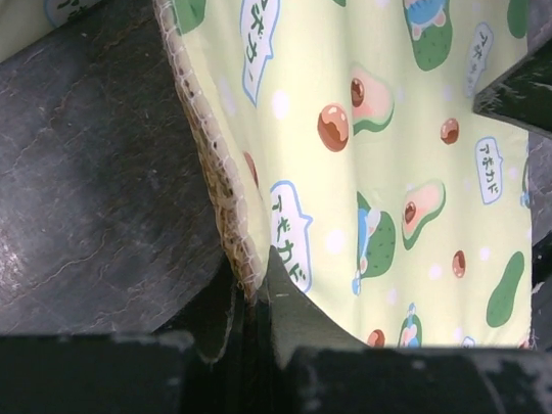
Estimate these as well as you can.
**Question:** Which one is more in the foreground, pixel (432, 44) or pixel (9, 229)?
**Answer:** pixel (9, 229)

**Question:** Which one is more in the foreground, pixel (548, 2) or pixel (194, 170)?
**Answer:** pixel (194, 170)

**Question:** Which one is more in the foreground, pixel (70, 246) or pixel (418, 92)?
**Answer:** pixel (70, 246)

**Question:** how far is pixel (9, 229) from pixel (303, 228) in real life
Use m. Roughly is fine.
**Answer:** 0.13 m

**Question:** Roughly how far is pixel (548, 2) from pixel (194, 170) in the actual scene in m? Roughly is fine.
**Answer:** 0.29 m

